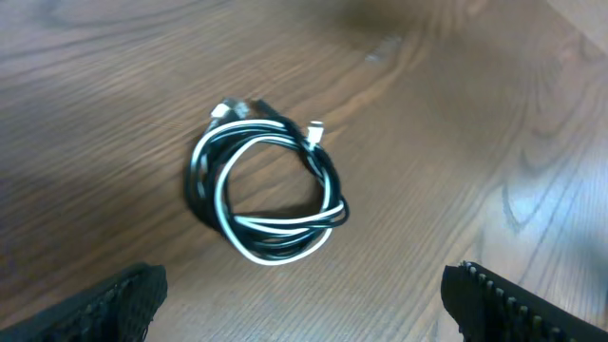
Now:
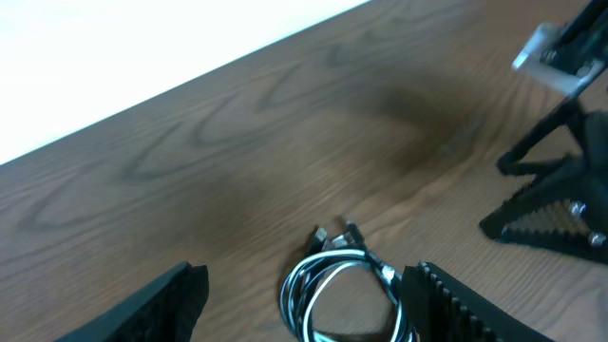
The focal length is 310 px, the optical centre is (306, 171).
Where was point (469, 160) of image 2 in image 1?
[396, 71]
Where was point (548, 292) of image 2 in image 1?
[468, 191]
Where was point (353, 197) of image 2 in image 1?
[282, 102]
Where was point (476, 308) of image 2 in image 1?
on the gripper
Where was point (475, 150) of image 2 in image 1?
[400, 62]
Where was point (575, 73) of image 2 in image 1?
moved
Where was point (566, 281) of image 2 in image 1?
[480, 181]
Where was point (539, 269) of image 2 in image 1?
[460, 172]
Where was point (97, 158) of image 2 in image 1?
out of view
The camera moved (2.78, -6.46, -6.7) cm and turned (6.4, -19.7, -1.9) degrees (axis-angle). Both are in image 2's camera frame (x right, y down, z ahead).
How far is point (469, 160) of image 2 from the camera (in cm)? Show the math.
Same point in image 1: (396, 71)
Lens distortion: small
Without the rotation = (396, 71) rotated by (-6.4, 19.7, 1.9) degrees = (528, 99)
Parallax in y = 99 - 160 = -61 px
Pixels from centre = 99 - 171 = -72 px
Depth = (focal length × move down - pixels from centre × move ahead) / parallax = (310 × (-6.46) - (-72) × (-6.7)) / (-61) = (-2002.6 - 482.4) / (-61) = -2485 / (-61) = 40.7 cm
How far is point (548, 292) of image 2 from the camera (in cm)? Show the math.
Same point in image 1: (468, 191)
Lens distortion: small
Without the rotation = (468, 191) rotated by (-6.4, 19.7, 1.9) degrees = (645, 248)
Parallax in x = 645 - 548 = 97 px
Pixels from centre = 645 - 306 = 339 px
Depth = (focal length × move right - pixels from centre × move ahead) / parallax = (310 × 2.78 - 339 × (-6.7)) / 97 = (861.8 - (-2271.3)) / 97 = 3133.1 / 97 = 32.3 cm
